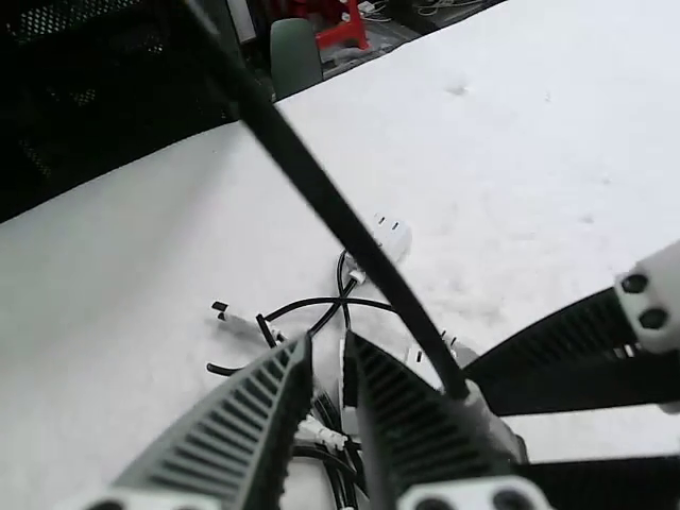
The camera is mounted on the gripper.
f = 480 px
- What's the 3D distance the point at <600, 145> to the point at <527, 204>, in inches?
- The distance is about 3.7 in.
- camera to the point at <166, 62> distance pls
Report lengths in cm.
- 44.4 cm from the camera.
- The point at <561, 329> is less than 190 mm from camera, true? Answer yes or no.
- yes
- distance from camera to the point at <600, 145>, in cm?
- Roughly 39.9 cm from the viewpoint.
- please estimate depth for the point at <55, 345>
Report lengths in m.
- It's roughly 0.357 m from the lens.
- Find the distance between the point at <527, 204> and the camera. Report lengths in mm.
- Approximately 370 mm.
